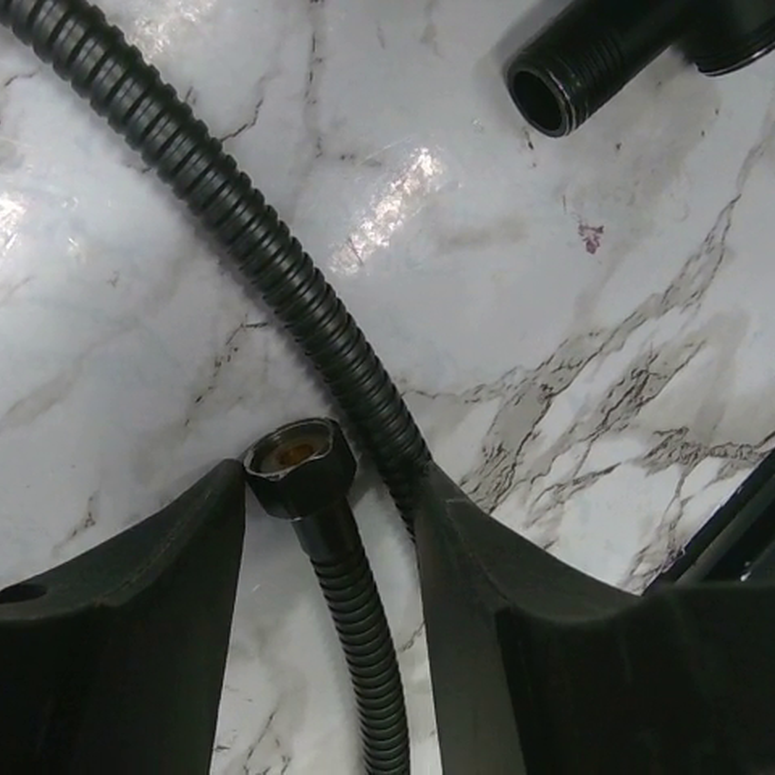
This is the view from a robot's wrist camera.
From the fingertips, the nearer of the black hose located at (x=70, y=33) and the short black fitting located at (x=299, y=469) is the short black fitting.
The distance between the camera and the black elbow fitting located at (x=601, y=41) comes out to 130 millimeters.
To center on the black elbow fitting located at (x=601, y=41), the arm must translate right.
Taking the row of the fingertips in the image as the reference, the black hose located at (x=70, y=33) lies above it.
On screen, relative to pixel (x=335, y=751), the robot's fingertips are higher.
